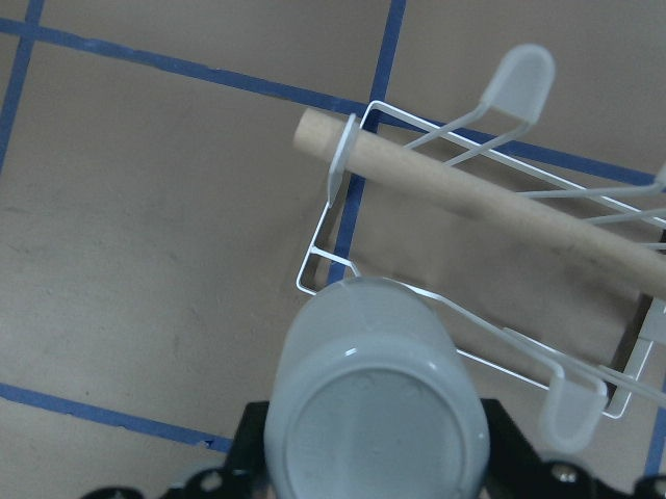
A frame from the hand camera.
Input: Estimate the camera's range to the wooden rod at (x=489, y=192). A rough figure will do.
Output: The wooden rod at (x=489, y=192) has a depth from the camera of 151 millimeters.
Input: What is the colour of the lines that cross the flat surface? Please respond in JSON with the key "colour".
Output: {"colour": "blue"}
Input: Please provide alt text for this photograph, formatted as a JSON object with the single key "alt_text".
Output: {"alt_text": "A wrist-camera view of a pale rounded object in front of a white wire rack and a wooden rod, above a surface marked with lines."}
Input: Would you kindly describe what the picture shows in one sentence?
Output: The picture shows a pale, rounded object close to the camera at the gripper, with a white wire rack and a wooden rod lying beyond it on a brownish-grey surface crossed by lines.
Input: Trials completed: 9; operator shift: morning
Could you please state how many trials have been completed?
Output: Nine trials have been completed.
